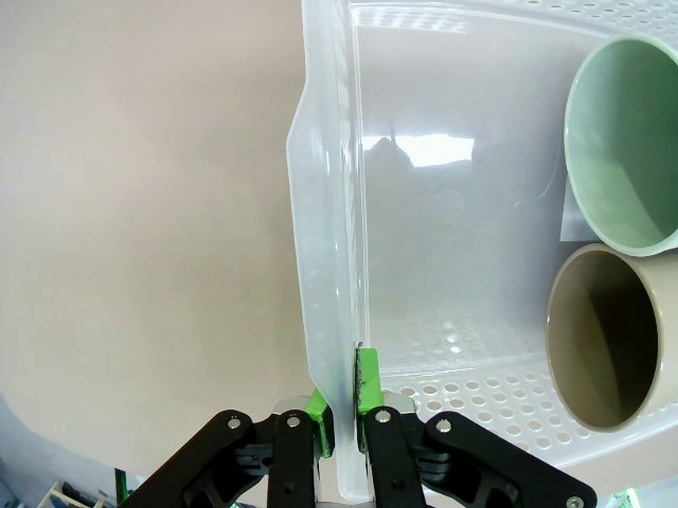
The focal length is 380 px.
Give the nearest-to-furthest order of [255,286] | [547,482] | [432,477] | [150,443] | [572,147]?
[547,482] < [432,477] < [572,147] < [255,286] < [150,443]

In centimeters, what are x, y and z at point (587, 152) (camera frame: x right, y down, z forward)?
(12.7, -5.5, 16.2)

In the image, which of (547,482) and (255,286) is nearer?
(547,482)

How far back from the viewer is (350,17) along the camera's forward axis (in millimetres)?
165

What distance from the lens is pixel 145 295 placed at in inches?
9.32

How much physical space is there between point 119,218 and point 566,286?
272 millimetres

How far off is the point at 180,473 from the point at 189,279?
164mm

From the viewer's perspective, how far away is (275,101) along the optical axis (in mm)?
185

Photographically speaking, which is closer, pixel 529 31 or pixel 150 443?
pixel 529 31

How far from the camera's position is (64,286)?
24.5cm

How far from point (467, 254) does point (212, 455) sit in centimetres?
17.0

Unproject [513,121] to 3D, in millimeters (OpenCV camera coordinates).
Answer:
(94, -75, 183)

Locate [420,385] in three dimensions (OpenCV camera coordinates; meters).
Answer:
(0.050, 0.077, 0.224)

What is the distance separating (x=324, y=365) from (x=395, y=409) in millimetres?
24

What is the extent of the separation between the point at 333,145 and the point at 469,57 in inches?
5.12

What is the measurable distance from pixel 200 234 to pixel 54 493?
3.400 m

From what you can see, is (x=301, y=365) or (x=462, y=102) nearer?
(x=462, y=102)

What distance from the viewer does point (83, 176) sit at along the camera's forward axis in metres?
0.211

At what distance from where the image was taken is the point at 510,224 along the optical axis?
0.202 m

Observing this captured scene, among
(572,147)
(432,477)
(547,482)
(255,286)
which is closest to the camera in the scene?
(547,482)

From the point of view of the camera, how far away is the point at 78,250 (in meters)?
0.232

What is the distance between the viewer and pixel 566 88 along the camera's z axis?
17.4cm

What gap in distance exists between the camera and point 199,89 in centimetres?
18.6
